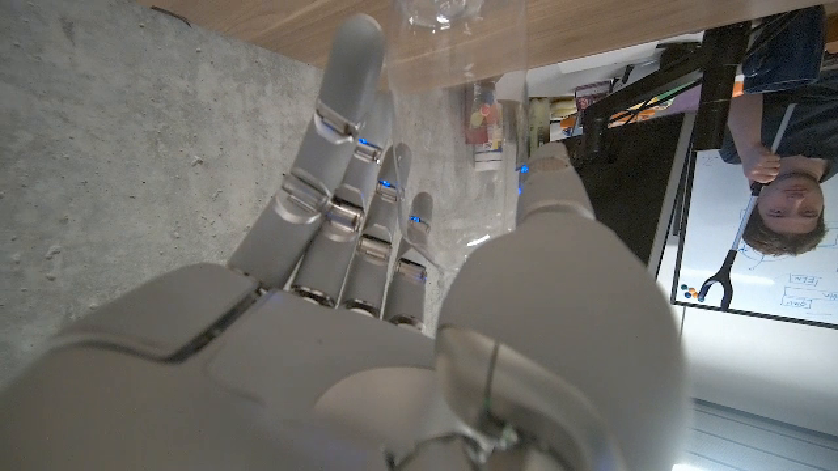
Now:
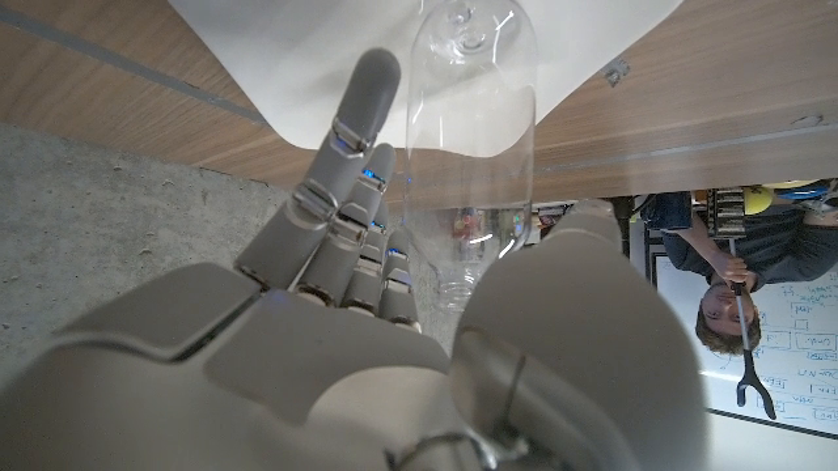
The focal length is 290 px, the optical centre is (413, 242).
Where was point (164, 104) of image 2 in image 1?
out of view
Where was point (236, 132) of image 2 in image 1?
out of view
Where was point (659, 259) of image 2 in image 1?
[701, 155]
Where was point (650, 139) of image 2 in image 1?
out of view
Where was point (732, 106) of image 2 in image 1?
out of view
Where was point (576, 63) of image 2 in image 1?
out of view
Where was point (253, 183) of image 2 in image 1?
[163, 20]
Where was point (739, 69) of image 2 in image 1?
out of view
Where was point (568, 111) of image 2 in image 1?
out of view
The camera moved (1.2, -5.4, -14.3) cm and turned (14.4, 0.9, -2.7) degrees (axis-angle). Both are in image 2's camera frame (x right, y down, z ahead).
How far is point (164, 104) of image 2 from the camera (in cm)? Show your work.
In image 1: out of view, so can't triangulate
Estimated depth ≈ 24.0 cm
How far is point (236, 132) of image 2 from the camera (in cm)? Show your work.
In image 1: out of view, so can't triangulate
Estimated depth ≈ 29.5 cm
